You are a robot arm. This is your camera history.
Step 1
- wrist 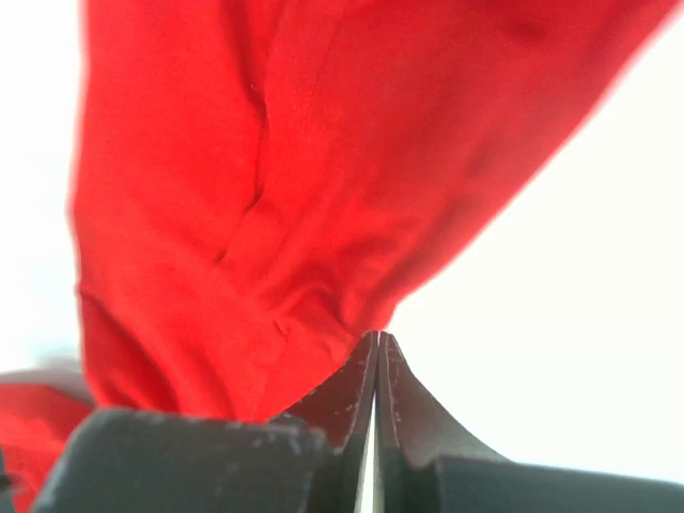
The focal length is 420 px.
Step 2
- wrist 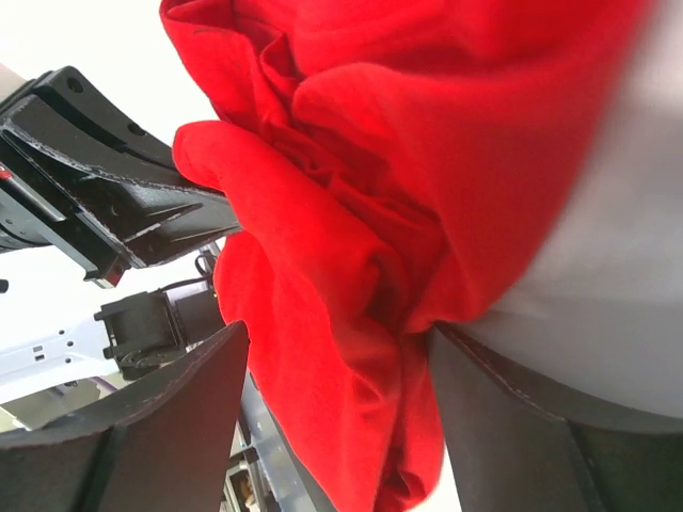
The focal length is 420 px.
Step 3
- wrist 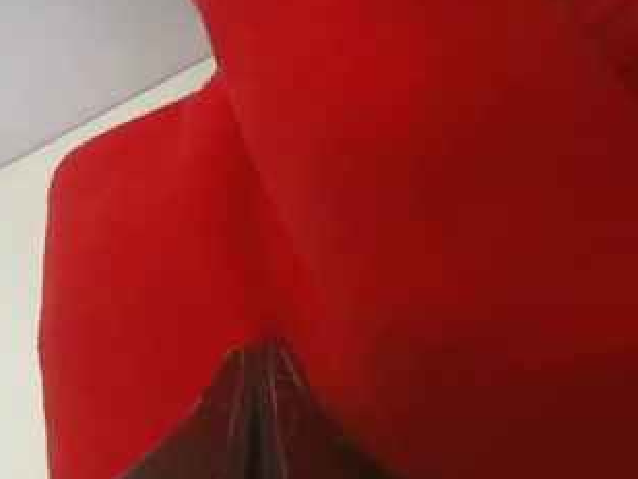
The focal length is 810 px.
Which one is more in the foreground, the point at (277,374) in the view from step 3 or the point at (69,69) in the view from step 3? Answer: The point at (277,374) in the view from step 3
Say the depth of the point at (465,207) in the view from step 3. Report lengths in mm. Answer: 121 mm
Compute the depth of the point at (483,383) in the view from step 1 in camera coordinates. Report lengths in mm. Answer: 261 mm
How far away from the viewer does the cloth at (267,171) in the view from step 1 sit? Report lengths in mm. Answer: 209 mm
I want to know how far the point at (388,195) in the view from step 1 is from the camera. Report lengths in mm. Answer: 209 mm
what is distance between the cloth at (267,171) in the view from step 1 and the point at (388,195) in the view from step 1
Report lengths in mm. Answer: 62 mm
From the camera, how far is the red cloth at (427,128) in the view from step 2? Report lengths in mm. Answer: 104 mm
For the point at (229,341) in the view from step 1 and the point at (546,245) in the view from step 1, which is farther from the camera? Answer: The point at (229,341) in the view from step 1
